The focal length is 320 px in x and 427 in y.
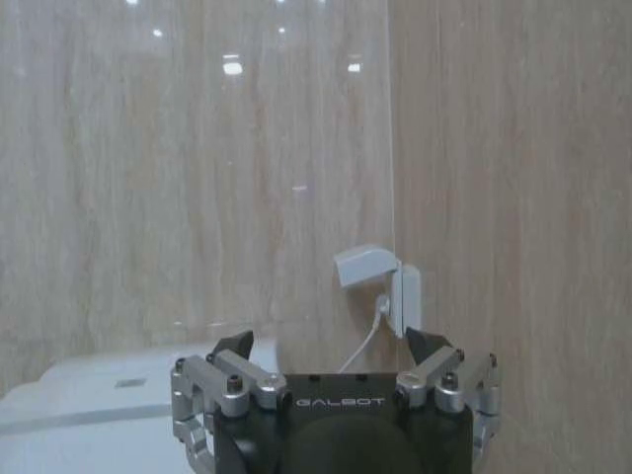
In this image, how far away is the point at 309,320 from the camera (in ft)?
2.230

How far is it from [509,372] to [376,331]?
1.098 ft

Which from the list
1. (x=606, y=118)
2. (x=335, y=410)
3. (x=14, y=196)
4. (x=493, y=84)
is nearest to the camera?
(x=335, y=410)

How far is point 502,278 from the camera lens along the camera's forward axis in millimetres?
361

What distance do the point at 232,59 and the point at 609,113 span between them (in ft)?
2.155

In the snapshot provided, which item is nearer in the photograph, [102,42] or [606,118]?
[606,118]

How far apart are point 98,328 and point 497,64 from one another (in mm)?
780

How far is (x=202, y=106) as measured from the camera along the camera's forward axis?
2.277 ft

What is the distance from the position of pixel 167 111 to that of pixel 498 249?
663 millimetres

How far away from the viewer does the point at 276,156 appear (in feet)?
2.278

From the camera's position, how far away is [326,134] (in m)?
0.699

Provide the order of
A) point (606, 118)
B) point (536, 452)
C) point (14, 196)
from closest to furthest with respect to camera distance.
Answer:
point (606, 118) → point (536, 452) → point (14, 196)

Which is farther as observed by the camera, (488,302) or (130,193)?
(130,193)

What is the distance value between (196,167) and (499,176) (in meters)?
0.579

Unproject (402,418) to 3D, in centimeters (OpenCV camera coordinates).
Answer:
(3.0, 4.8, 11.7)

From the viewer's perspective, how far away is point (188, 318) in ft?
2.225

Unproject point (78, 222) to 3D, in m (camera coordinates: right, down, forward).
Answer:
(-0.509, -0.032, 0.669)

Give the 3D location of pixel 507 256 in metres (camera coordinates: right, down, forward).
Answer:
(0.206, 0.011, 0.353)

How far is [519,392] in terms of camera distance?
33.4 centimetres

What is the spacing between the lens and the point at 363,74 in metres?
0.708

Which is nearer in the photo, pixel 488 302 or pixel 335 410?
pixel 335 410

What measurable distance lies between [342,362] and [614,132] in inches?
21.24

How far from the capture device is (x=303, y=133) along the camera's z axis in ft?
2.289
